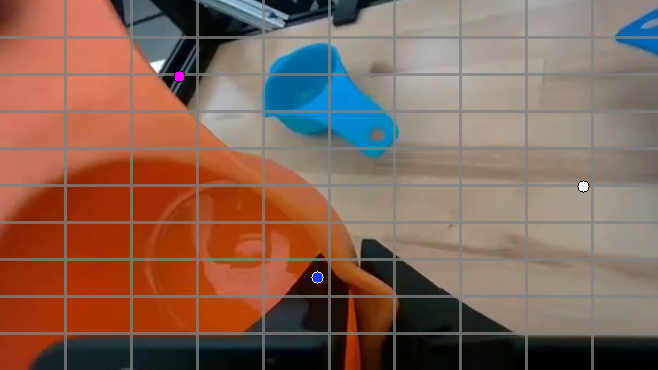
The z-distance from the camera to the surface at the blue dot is 7.9 centimetres.
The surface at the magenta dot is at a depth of 50.2 centimetres.
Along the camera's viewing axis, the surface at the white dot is 20.2 centimetres out.
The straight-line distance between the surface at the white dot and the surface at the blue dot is 18.5 centimetres.
